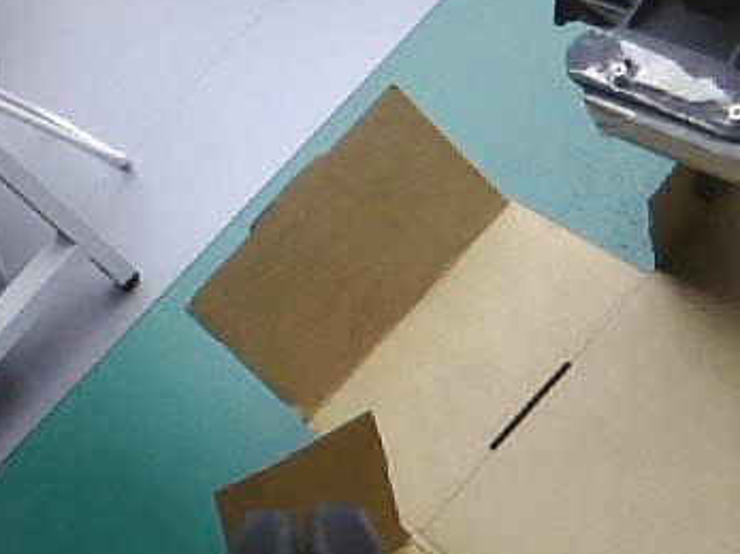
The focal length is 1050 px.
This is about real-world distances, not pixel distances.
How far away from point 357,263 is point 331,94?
1.756 metres

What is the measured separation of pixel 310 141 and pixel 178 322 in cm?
17.3

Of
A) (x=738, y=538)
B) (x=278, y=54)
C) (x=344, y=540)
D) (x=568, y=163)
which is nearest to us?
(x=344, y=540)

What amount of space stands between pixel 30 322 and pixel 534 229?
1.744 m

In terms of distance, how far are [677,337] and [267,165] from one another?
5.907 ft

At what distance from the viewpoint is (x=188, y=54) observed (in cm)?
274.7

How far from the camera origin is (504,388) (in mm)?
590

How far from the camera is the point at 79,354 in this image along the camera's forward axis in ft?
7.342

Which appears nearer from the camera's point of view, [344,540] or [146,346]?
[344,540]

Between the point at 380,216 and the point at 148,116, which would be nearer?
the point at 380,216

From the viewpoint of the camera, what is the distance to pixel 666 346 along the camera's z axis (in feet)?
1.827

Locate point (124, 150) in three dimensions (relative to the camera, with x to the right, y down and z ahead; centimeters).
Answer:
(-61.9, -32.1, 263.5)

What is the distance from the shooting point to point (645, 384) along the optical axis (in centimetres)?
54.9

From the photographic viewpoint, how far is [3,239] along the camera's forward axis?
8.740 feet

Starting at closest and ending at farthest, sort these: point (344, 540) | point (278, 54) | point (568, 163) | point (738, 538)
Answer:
point (344, 540) → point (738, 538) → point (568, 163) → point (278, 54)

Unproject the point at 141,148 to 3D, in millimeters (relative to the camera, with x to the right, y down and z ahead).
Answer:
(-568, -322, 2601)

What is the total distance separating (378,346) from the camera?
653mm

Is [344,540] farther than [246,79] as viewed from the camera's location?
No

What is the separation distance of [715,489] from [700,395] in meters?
0.051

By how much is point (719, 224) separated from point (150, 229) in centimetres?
192.3

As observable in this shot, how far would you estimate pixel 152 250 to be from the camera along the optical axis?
2.325m

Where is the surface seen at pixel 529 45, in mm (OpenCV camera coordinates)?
(110, -161, 753)

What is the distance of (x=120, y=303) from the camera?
7.458 feet
